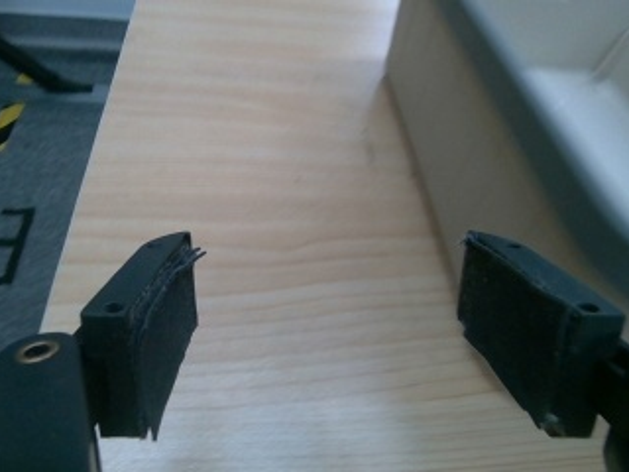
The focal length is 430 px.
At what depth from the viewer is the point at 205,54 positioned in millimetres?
285

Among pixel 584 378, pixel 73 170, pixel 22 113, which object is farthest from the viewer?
pixel 22 113

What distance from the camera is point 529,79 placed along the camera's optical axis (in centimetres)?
14.4

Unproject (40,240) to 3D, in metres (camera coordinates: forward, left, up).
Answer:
(0.869, 0.587, -0.011)

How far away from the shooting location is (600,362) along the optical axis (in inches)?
2.89

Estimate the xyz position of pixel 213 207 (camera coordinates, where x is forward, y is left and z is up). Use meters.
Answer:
(0.202, 0.049, 0.014)

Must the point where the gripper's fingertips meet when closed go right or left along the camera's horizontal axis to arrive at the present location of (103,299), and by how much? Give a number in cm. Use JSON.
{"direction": "left", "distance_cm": 3.6}

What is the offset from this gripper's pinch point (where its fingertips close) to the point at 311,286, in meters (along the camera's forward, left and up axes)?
(0.070, 0.003, -0.014)

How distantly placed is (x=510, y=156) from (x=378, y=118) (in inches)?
4.97

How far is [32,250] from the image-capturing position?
853 millimetres

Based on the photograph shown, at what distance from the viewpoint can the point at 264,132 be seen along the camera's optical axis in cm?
24.3

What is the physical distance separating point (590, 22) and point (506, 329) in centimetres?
31.4

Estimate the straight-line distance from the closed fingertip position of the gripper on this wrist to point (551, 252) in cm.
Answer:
6.1

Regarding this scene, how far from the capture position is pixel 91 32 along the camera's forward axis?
1.238 meters

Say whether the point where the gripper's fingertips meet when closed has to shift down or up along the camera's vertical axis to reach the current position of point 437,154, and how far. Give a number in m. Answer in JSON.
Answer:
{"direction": "up", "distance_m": 0.048}

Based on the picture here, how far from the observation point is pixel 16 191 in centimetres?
93.7

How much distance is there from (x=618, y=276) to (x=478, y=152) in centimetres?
8.2

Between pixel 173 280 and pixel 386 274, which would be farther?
pixel 386 274

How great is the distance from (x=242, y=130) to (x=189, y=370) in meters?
0.140

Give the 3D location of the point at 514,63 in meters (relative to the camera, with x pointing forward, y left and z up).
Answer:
(0.149, -0.067, 0.058)

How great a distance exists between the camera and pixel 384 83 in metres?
0.296

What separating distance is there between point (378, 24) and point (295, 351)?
0.965ft

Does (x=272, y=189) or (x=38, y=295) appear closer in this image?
(x=272, y=189)

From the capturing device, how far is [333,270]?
0.191m

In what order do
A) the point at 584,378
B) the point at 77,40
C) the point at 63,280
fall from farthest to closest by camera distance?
the point at 77,40 → the point at 63,280 → the point at 584,378

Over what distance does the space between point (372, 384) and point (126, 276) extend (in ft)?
0.370

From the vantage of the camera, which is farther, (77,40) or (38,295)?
(77,40)
